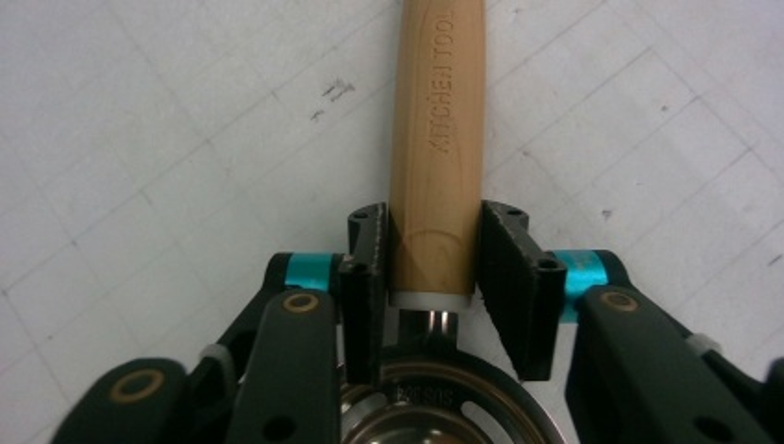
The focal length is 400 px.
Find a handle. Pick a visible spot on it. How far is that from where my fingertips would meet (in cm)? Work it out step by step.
Where the fingertips would meet: at (423, 245), depth ≈ 11.2 cm
Handle: at (439, 95), depth ≈ 8.9 cm
Forward = object depth − fingertip depth = 8.9 − 11.2 = -2.3 cm
Right of the fingertips ≈ 0.2 cm
Down from the fingertips ≈ -3.4 cm
Total distance = √(forward² + right² + down²) = √((-2.3)² + 0.2² + (-3.4)²) = 4.1 cm
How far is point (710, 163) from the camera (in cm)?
10.5
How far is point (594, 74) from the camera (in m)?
0.111
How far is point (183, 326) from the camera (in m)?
0.107
